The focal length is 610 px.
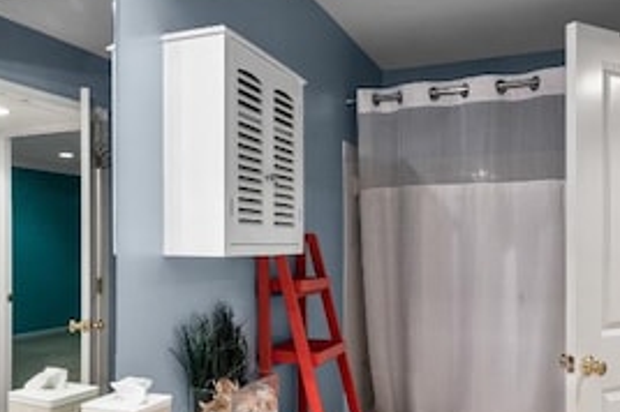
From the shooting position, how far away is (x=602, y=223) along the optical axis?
6.33 feet

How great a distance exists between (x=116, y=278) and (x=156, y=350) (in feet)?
0.81

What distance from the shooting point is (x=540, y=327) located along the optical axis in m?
2.62

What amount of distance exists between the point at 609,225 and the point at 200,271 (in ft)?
4.25

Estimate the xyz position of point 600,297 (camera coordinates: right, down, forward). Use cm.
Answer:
(92, 30, 190)

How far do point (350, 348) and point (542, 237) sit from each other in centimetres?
103

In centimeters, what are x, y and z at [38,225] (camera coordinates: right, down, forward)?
(-57, 5, 127)

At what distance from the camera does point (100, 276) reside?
1428mm

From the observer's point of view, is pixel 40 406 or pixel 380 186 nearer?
pixel 40 406

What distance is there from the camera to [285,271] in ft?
6.84

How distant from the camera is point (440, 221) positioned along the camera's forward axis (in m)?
2.80

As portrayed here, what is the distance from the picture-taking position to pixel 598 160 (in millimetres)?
1935

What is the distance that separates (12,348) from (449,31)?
2.37 m

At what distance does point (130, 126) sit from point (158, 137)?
94mm

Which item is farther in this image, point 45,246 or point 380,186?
point 380,186

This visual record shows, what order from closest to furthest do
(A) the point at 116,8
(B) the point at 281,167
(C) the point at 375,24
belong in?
(A) the point at 116,8, (B) the point at 281,167, (C) the point at 375,24

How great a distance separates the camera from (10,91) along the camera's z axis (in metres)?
1.24

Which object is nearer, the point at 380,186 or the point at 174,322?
the point at 174,322

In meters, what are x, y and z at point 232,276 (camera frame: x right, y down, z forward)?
(-0.26, 0.24, 1.97)

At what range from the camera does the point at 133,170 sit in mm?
1545

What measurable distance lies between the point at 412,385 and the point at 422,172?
3.28 ft

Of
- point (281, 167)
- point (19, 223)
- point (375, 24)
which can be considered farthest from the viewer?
point (375, 24)

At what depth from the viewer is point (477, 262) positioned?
2.74m
